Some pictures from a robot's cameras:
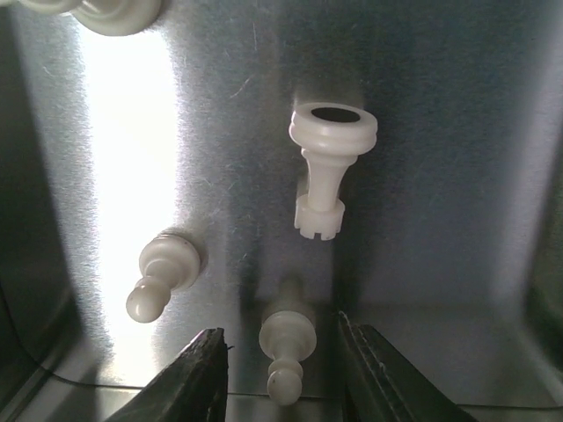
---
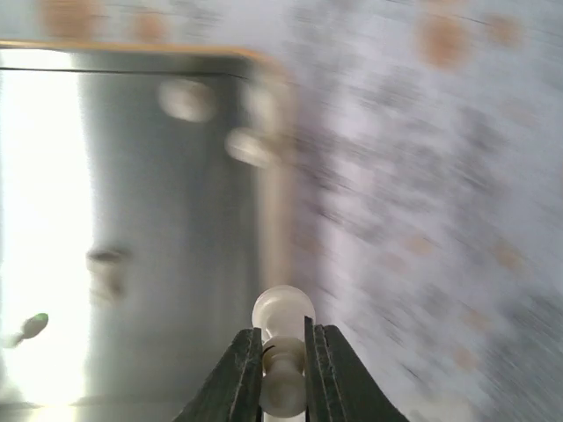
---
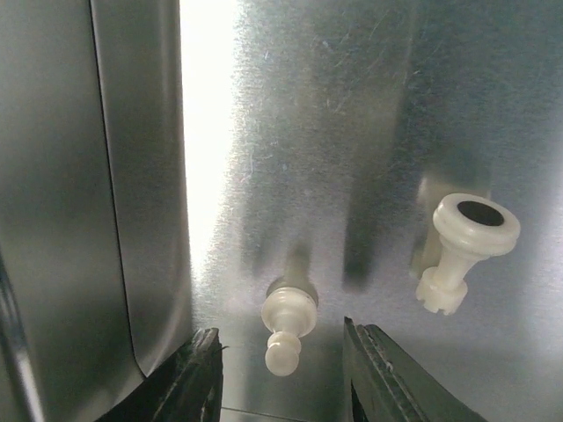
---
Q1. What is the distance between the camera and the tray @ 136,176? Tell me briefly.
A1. Depth: 10.1cm.

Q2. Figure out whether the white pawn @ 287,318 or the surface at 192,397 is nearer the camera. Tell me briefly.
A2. The surface at 192,397 is closer to the camera.

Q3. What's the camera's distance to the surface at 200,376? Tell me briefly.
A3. About 7.4cm from the camera.

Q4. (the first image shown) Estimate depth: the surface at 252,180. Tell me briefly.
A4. 9.2cm or so.

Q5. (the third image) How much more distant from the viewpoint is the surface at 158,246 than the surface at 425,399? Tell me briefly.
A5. 5.1cm.

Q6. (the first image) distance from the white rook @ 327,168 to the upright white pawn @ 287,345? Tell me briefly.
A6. Just about 5.1cm.

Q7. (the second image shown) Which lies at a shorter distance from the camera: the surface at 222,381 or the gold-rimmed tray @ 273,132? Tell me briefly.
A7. Should be the surface at 222,381.

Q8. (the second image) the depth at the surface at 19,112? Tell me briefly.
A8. It's about 18.8cm away.

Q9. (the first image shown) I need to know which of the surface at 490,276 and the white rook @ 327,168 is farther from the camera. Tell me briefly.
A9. The surface at 490,276 is the more distant one.

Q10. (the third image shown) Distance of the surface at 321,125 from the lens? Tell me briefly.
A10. About 9.0cm.

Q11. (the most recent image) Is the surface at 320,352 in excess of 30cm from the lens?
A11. No

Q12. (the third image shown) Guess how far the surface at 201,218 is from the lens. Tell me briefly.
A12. It's about 10.4cm away.

